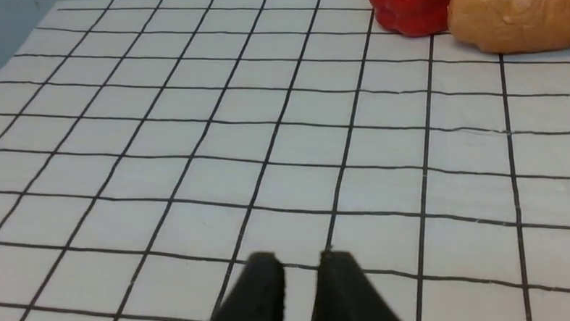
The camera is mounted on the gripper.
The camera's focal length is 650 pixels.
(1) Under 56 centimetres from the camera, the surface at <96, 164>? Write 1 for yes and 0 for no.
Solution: 1
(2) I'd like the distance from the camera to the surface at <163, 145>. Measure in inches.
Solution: roughly 15.7 inches
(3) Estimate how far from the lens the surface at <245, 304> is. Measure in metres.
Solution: roughly 0.094 metres
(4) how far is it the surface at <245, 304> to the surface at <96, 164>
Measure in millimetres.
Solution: roughly 316 millimetres
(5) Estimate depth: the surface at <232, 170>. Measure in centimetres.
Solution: roughly 37.5 centimetres
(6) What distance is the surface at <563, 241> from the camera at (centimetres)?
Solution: roughly 31.0 centimetres
